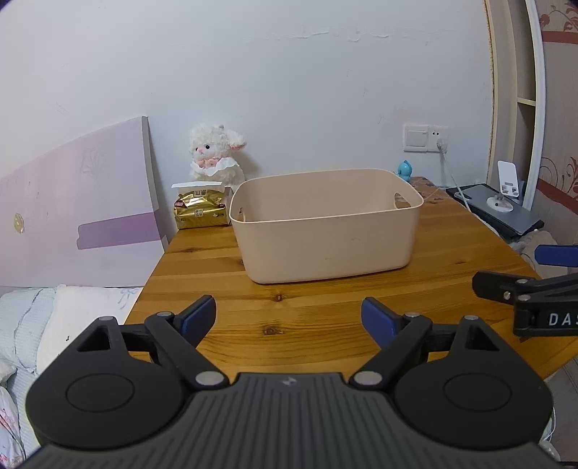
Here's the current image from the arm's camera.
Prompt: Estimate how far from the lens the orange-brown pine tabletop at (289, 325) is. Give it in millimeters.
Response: 349 mm

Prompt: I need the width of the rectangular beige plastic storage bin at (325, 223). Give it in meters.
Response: 0.267 m

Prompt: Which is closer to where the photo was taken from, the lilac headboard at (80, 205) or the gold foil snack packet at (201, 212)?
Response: the gold foil snack packet

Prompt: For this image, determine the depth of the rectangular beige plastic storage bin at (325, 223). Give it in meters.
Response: 0.351 m

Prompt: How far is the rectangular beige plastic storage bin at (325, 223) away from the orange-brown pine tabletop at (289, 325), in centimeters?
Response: 14.4 cm

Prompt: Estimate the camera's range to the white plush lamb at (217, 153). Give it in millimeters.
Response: 676 mm

